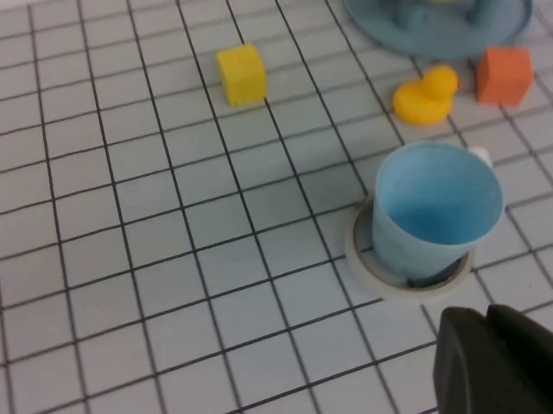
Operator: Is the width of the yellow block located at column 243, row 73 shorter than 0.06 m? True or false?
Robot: true
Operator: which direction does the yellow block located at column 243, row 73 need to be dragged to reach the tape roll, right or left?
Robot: right
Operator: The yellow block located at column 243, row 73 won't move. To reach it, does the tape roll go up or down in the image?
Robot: up
